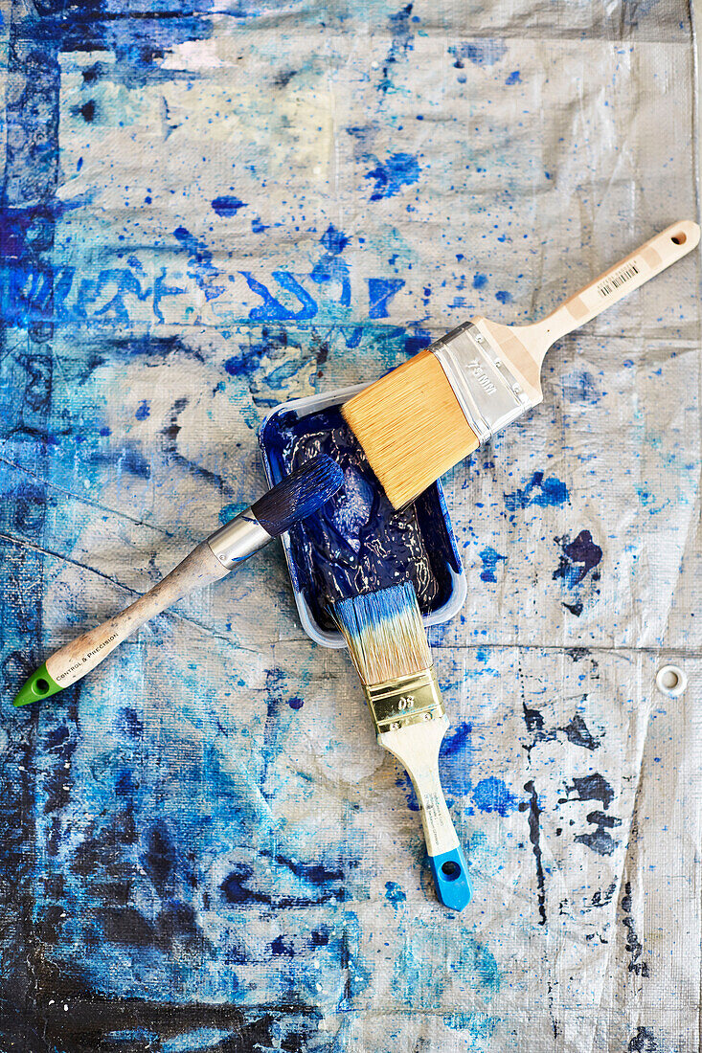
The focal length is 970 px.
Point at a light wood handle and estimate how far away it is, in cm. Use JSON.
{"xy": [133, 617], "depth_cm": 63.3}
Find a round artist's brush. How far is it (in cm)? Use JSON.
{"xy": [192, 572], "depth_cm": 62.8}
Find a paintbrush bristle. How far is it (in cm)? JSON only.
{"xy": [411, 427], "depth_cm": 63.1}
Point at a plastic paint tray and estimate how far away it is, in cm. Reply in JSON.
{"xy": [353, 519], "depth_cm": 65.3}
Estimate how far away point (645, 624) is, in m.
0.69
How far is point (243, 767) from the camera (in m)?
0.67
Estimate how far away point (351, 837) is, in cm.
66.9
